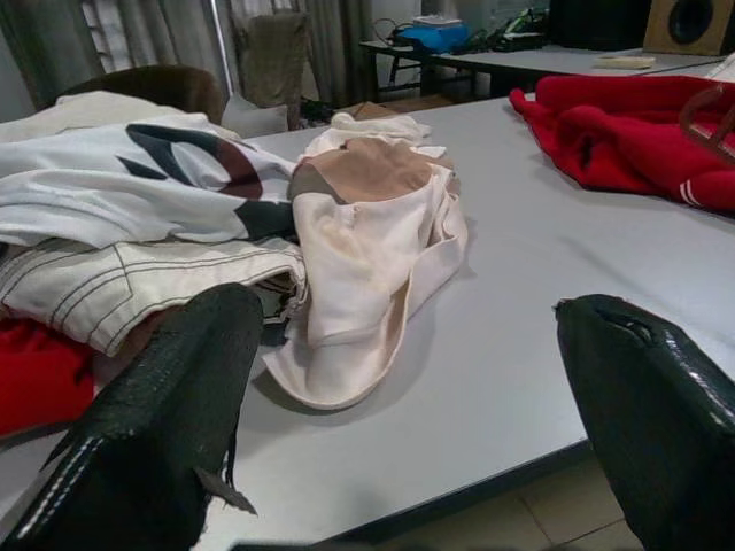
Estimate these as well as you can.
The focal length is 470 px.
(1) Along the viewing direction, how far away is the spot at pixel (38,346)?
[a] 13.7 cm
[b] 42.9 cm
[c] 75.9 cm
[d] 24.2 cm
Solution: [d] 24.2 cm
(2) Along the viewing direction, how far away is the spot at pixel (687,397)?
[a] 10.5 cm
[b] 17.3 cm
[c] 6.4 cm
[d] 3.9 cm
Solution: [c] 6.4 cm
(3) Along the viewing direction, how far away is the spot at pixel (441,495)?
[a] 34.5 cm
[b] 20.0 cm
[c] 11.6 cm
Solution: [b] 20.0 cm
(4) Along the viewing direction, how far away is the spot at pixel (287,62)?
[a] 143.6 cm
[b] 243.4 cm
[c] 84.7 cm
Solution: [a] 143.6 cm
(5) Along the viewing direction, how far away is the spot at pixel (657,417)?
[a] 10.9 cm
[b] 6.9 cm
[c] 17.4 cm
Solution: [b] 6.9 cm
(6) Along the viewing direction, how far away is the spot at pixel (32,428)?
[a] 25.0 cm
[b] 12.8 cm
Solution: [a] 25.0 cm
